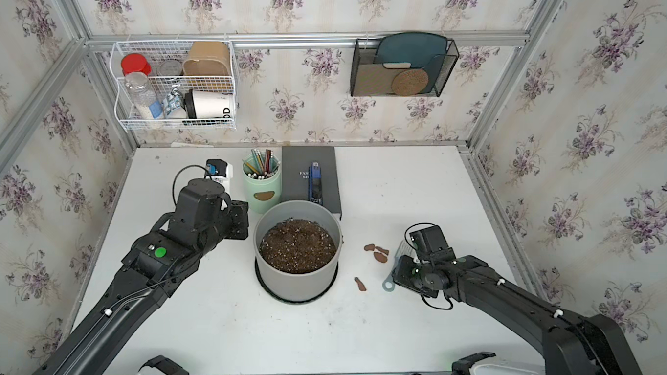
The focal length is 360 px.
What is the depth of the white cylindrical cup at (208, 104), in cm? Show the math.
Opposite edges: (182, 104), (235, 104)
Real span: about 13.7 cm
Span in pixels = 235 - 182 = 53 px
Distance from the camera = focal length * real span / span in pixels = 360 * 13.7 / 53 = 93.1 cm
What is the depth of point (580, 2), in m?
0.83
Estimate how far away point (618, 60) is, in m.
0.76
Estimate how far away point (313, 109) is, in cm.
117.0
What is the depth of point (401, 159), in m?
1.19
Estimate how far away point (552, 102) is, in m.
0.94
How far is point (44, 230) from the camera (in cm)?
82.7
